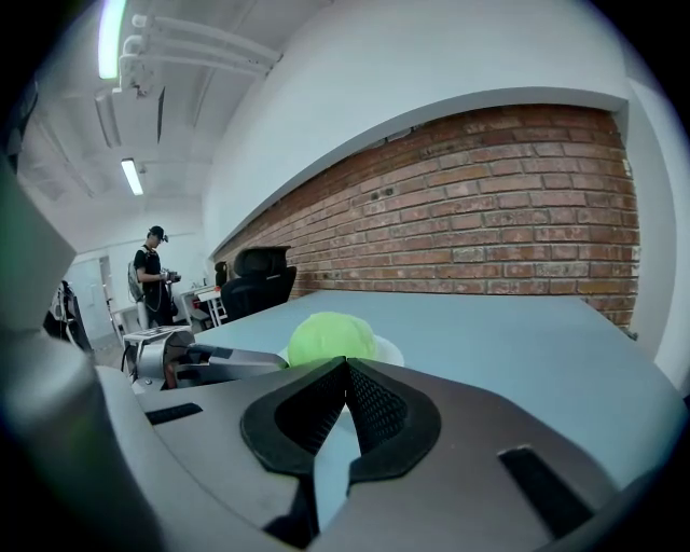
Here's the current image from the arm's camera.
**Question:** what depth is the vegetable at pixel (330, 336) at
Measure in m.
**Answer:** approx. 0.131 m

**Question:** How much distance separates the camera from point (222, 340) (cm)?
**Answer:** approx. 42.1 cm

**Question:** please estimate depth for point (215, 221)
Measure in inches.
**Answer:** approx. 82.0 in

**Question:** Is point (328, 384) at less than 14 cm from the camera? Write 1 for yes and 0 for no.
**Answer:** 1

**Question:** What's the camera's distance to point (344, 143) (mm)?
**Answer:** approx. 552 mm

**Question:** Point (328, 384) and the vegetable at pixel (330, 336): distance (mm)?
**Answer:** approx. 48 mm

